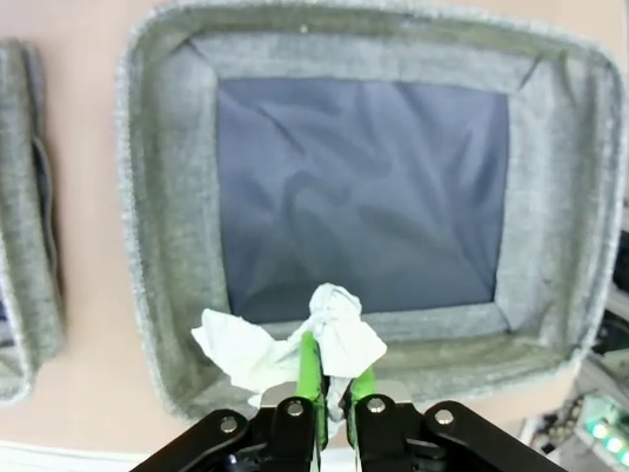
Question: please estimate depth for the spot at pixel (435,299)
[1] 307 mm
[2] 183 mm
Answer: 1

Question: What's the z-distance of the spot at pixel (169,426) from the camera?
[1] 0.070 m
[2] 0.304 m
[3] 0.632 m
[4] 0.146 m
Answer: 2

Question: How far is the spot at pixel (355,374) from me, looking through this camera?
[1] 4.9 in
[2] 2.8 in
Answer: 1

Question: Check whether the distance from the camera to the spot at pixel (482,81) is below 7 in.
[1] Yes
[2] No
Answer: 2

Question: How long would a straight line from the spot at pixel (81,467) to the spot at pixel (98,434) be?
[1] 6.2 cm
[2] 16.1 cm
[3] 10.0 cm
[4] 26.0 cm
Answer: 4

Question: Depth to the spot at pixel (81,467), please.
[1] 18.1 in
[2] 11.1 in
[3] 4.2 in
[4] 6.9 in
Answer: 1

